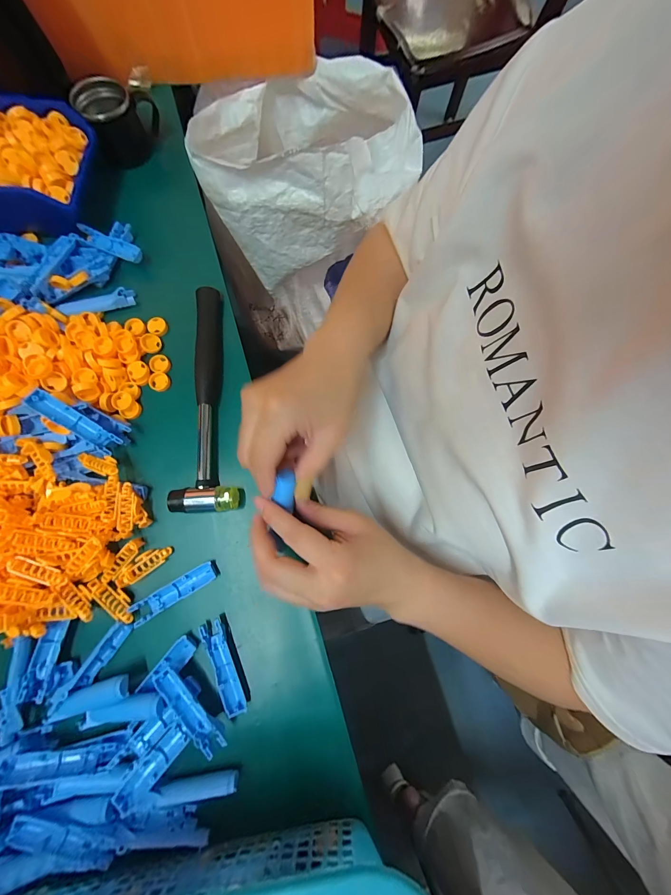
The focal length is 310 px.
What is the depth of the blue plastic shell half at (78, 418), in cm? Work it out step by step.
Opposite edges: (29, 394), (119, 445)
Physical size ≈ 9.5 cm
Size in the image = sqrt((119 - 29)^2 + (445 - 394)^2) = 103 px
Distance from the camera = focal length * physical size / size in the image = 310 * 9.5 / 103 = 28.6 cm
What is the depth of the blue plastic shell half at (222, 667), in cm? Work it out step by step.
Opposite edges: (209, 620), (239, 715)
Physical size ≈ 8.9 cm
Size in the image = sqrt((239 - 209)^2 + (715 - 620)^2) = 100 px
Distance from the camera = focal length * physical size / size in the image = 310 * 8.9 / 100 = 27.6 cm
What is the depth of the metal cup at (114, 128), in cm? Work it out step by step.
Opposite edges: (85, 77), (146, 162)
Physical size ≈ 12.4 cm
Size in the image = sqrt((146 - 85)^2 + (162 - 77)^2) = 105 px
Distance from the camera = focal length * physical size / size in the image = 310 * 12.4 / 105 = 36.6 cm
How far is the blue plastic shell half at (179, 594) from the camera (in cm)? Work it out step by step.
Opposite edges: (132, 618), (217, 567)
Physical size ≈ 9.2 cm
Size in the image = sqrt((217 - 132)^2 + (618 - 567)^2) = 99 px
Distance from the camera = focal length * physical size / size in the image = 310 * 9.2 / 99 = 28.8 cm
